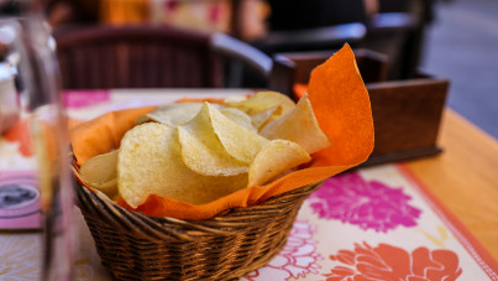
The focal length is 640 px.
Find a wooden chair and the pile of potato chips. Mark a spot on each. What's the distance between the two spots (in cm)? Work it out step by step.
Wooden chair: pixel (151, 57), depth: about 120.3 cm
Pile of potato chips: pixel (206, 149), depth: about 50.7 cm
Gap in the image plane: about 18.8 cm
Depth gap = 120.3 - 50.7 = 69.6 cm
Total distance = sqrt(gap in the image plane^2 + depth gap^2) = sqrt(18.8^2 + 69.6^2) = 72.1 cm
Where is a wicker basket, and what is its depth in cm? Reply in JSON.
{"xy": [187, 243], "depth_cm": 45.3}
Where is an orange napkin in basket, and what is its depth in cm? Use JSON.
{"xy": [330, 161], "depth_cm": 52.0}
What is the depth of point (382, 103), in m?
0.694
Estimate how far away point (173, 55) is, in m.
1.204
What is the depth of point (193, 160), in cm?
49.2
